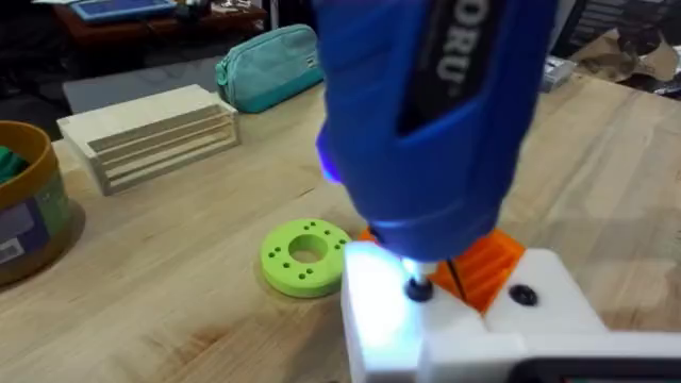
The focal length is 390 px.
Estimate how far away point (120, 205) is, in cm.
43.0
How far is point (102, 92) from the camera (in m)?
1.24
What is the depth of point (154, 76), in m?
1.35
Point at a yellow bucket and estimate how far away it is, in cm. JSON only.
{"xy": [22, 202], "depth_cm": 30.9}
